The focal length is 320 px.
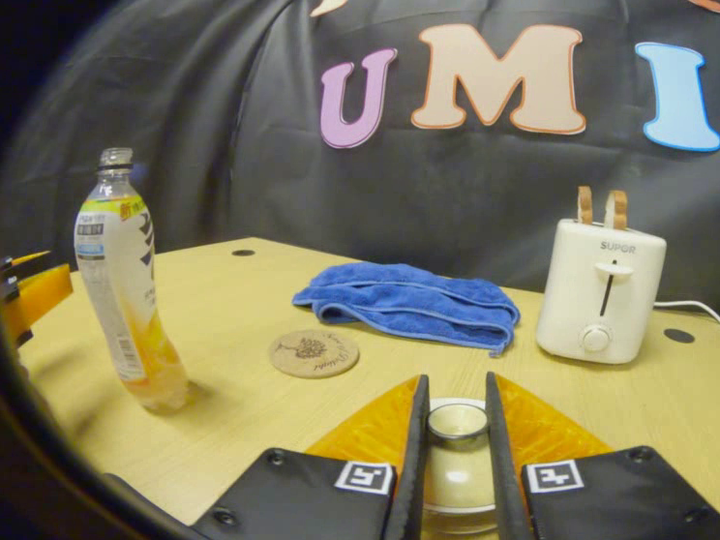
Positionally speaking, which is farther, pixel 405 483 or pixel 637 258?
pixel 637 258

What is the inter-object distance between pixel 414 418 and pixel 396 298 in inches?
13.41

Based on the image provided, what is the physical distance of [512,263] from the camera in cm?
65.8

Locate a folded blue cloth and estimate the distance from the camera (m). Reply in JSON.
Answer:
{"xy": [412, 301], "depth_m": 0.427}

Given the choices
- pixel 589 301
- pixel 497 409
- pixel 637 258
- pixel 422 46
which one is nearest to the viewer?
pixel 497 409

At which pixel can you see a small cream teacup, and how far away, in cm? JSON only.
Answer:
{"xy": [458, 480], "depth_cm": 8.8}

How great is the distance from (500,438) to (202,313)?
1.532ft

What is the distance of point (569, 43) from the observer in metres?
0.429

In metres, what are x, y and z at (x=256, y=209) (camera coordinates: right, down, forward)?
(-0.403, -0.244, 1.118)

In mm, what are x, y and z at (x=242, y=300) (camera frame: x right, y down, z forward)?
(-207, 59, 509)

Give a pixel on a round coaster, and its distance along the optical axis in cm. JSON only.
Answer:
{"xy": [314, 352], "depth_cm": 34.3}

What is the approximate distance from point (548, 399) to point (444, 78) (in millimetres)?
826

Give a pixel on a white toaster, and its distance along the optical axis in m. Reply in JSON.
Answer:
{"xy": [601, 291], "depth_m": 0.264}

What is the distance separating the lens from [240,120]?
112.9 cm

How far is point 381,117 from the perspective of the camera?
779 mm

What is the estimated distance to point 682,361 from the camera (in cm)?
23.3

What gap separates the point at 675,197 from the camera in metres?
0.371

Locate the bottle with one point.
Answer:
[127, 286]

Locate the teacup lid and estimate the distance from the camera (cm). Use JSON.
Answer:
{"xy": [458, 422], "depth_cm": 11.7}

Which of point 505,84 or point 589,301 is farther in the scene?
point 505,84

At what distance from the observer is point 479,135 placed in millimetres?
636

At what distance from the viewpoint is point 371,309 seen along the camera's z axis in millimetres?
444
